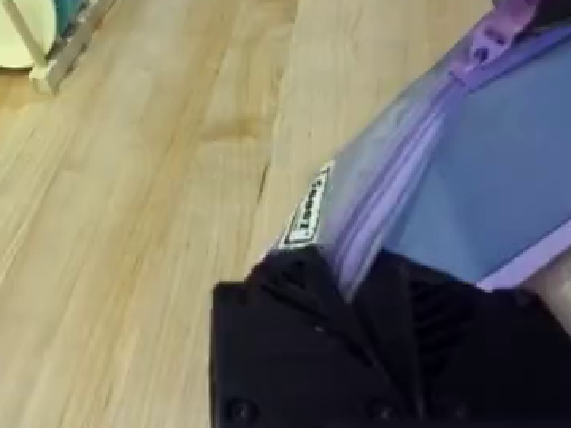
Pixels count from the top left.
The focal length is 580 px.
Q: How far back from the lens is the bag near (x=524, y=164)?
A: About 23.3 cm
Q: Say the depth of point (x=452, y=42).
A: About 39.0 cm
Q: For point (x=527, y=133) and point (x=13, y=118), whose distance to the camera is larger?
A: Point (x=13, y=118)
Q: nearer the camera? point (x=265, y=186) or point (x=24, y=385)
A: Point (x=24, y=385)
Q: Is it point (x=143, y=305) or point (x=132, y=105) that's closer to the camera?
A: Point (x=143, y=305)
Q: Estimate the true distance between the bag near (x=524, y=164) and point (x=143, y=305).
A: About 18.4 cm
